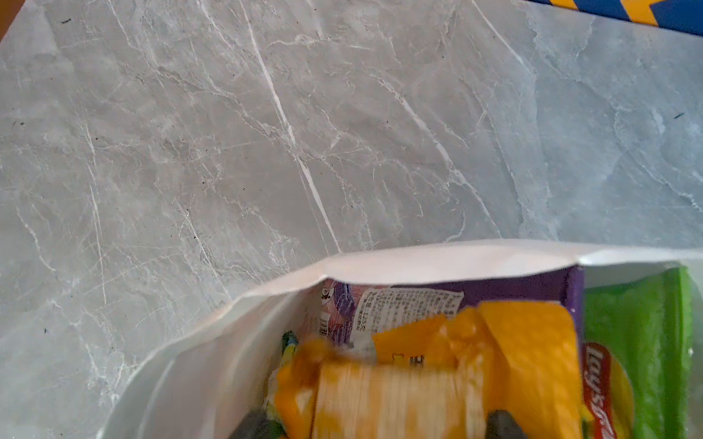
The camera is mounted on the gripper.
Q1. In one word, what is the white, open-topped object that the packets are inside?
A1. Bag

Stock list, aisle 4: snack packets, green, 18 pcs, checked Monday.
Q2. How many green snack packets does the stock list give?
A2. 18 pcs

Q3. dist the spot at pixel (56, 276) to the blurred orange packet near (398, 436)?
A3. 42.6 centimetres

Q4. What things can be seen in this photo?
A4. An open white bag holding an orange packet, a purple packet and a green Lay's packet, on a grey marbled surface, with a blue and yellow striped edge in the top right corner.

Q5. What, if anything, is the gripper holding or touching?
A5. It seems to be holding a blurred orange packet, with dark fingertips on either side of it.

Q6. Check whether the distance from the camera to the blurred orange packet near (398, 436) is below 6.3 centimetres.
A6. no

